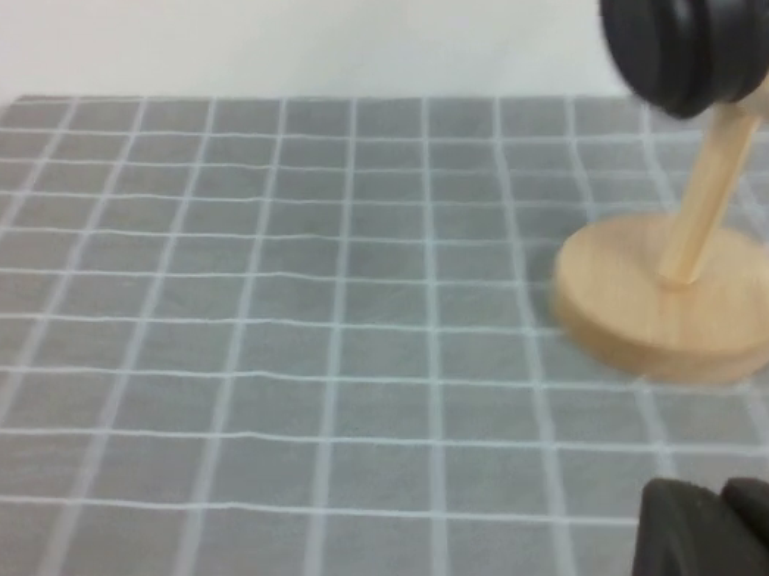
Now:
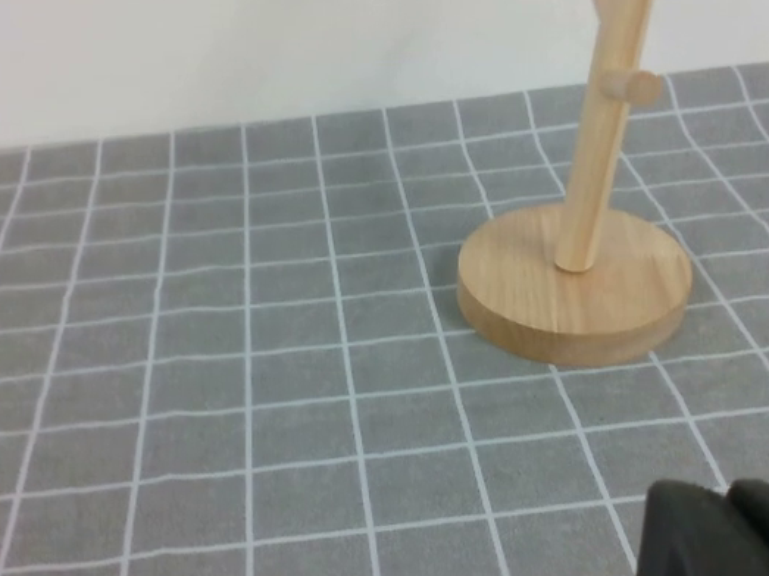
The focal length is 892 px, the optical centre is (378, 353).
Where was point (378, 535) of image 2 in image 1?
[448, 521]
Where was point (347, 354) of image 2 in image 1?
[435, 339]
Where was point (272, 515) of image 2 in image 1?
[346, 486]
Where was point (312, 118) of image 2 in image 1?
[423, 100]
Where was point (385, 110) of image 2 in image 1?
[498, 100]
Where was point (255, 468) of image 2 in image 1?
[333, 437]
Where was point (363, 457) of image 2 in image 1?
[441, 443]
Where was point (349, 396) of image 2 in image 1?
[432, 380]
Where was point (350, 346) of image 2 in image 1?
[438, 331]
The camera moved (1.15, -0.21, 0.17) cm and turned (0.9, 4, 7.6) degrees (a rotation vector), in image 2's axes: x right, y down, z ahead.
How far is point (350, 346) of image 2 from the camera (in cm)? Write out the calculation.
In image 1: (438, 331)
Lens distortion: small
Corrected for the turn = (438, 331) rotated by (-0.9, -4, -7.6) degrees = (373, 341)
Disparity in x = 373 - 350 = 23 px
Pixels from centre = 373 - 378 = -5 px
Depth = (focal length × move right - pixels from centre × move ahead) / disparity = (892 × 1.15 - (-5) × 0.17) / 23 = (1025.8 - (-0.85)) / 23 = 1026.65 / 23 = 44.6 cm
